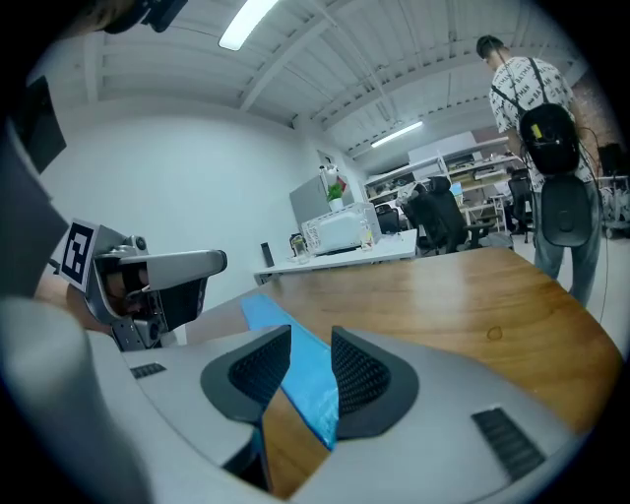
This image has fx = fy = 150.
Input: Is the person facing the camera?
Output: No, their back is turned.
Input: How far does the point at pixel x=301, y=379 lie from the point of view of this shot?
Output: roughly 0.16 metres
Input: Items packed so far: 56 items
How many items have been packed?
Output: So far, 56 items have been packed.
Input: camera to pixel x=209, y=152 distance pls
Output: roughly 1.03 metres
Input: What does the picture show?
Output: A gripper's jaws are over a wooden table with a flat blue item on it, in a white-walled workspace where a person stands at the right.
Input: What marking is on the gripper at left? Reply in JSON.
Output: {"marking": "black and white square fiducial marker"}
